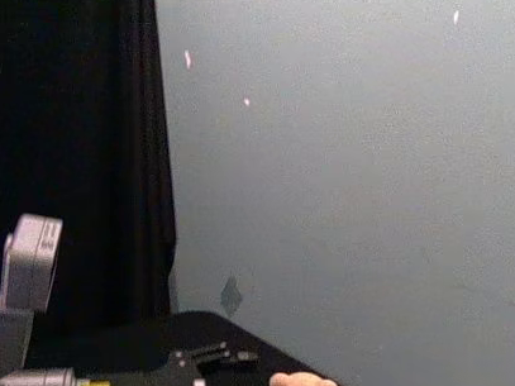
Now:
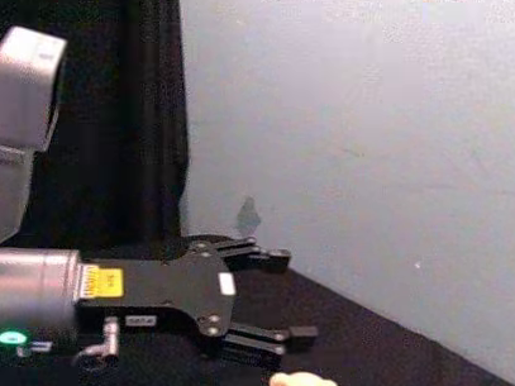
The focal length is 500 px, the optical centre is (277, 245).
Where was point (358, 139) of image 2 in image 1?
[325, 232]
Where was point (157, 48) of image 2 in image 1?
[145, 141]
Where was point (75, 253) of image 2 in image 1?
[70, 371]
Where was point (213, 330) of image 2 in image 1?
out of view
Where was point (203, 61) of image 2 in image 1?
[187, 152]
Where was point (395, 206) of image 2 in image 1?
[359, 293]
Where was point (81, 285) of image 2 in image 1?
out of view
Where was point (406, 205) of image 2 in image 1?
[369, 292]
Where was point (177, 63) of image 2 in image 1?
[164, 153]
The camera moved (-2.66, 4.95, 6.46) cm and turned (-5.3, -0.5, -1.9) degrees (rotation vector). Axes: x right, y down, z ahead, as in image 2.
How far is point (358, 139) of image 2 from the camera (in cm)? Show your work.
Same point in image 1: (325, 232)
Lens distortion: small
With the camera's turn undone = (325, 232) rotated by (5.3, 0.5, 1.9) degrees = (331, 187)
Parallax in y = 187 - 139 = 48 px
Pixels from centre = 187 - 245 = -58 px
Depth = (focal length × move down - pixels from centre × move ahead) / parallax = (500 × 4.95 - (-58) × 6.46) / 48 = (2475 - (-374.68)) / 48 = 2849.68 / 48 = 59.4 cm
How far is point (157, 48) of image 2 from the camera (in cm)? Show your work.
Same point in image 1: (145, 141)
Lens distortion: small
With the camera's turn undone = (145, 141) rotated by (5.3, 0.5, 1.9) degrees = (151, 88)
Parallax in y = 88 - 48 = 40 px
Pixels from centre = 88 - 245 = -157 px
Depth = (focal length × move down - pixels from centre × move ahead) / parallax = (500 × 4.95 - (-157) × 6.46) / 40 = (2475 - (-1014.22)) / 40 = 3489.22 / 40 = 87.2 cm
